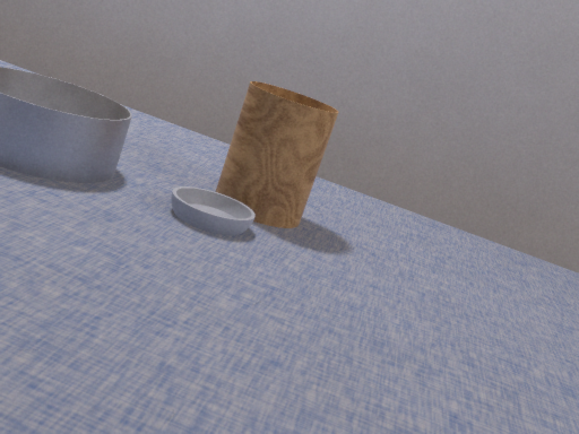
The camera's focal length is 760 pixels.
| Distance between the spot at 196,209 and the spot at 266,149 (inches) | 3.4 inches |
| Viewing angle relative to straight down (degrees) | 76 deg |
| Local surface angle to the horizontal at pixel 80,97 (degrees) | 89 deg |
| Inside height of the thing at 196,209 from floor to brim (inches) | 0.4 inches |
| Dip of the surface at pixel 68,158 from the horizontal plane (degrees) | 88 deg |
